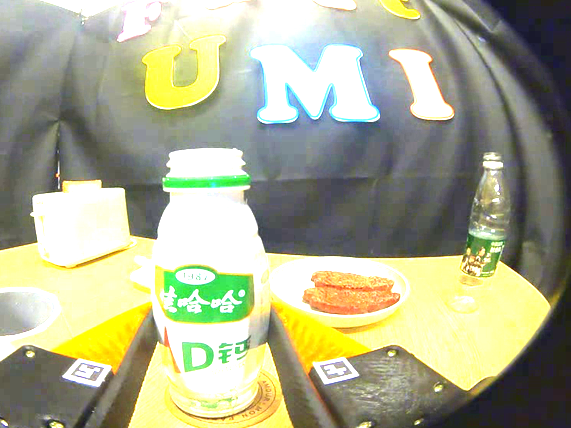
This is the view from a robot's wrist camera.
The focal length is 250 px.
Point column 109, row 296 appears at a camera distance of 294 millimeters.
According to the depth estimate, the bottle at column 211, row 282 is 88 millimeters from the camera.
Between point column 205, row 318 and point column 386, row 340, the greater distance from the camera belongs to point column 386, row 340.
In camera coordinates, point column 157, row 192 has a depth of 781 millimeters.
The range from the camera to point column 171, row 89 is 717 millimeters.
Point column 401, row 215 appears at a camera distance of 679 millimeters.
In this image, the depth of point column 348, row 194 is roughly 690 millimeters.
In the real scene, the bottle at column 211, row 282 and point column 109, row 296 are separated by 328 millimeters, point to point.
